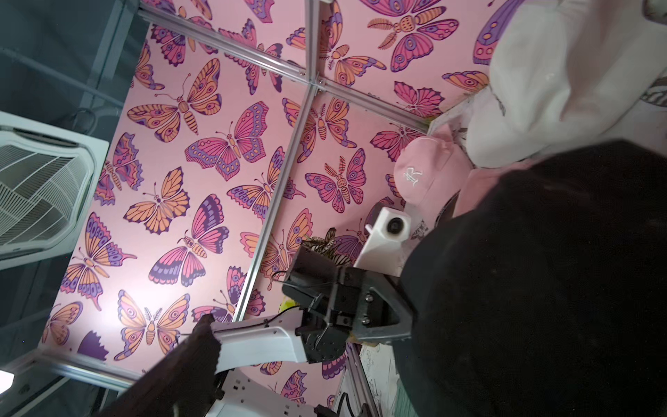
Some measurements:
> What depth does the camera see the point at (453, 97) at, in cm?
62.1 cm
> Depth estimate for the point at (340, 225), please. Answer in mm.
787 mm
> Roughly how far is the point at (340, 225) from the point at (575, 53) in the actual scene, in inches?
24.3 in
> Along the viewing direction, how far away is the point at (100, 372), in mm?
721 mm
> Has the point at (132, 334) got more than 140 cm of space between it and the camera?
no
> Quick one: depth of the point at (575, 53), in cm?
25.3 cm
